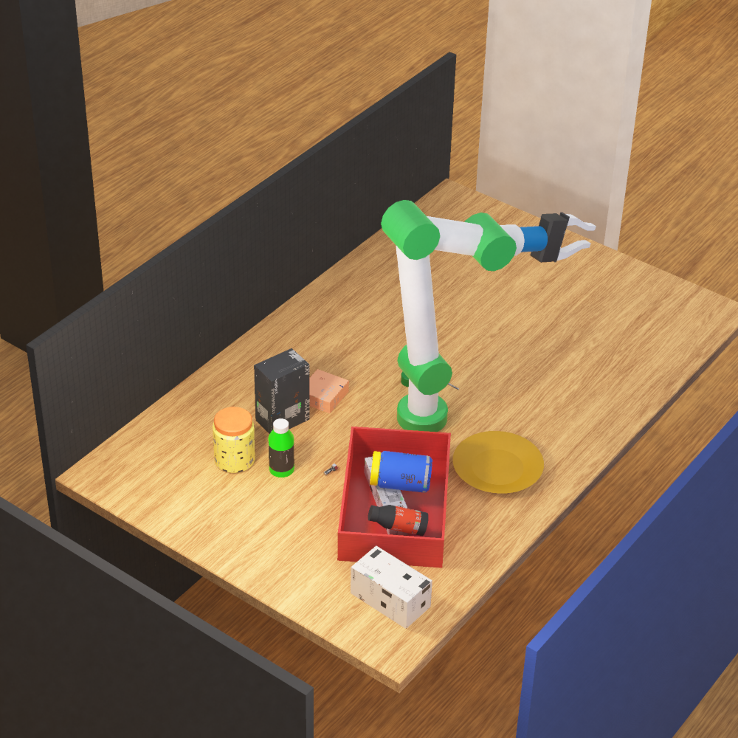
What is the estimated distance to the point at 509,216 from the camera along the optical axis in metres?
4.217

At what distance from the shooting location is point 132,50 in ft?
19.737

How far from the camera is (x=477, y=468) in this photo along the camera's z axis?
3533mm

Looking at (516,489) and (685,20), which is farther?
(685,20)

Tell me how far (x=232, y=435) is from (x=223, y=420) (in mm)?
39

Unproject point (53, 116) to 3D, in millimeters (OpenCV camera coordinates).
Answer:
(-763, -612, 4240)

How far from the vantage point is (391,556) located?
10.660ft

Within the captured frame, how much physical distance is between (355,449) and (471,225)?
0.530 metres

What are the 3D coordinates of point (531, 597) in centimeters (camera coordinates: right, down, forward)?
(38.2, 53.7, 411.7)

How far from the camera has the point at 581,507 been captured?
4.351 meters

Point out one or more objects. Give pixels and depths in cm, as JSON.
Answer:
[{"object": "box", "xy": [391, 587], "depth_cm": 319.0}]

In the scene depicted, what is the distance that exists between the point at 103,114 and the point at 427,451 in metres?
2.575

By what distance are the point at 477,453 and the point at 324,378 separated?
37.2 centimetres

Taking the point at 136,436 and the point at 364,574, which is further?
the point at 136,436

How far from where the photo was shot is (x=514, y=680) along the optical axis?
3.924 metres

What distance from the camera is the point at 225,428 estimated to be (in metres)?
3.448

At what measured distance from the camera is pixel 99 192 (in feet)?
17.585

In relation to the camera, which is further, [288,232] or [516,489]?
[288,232]
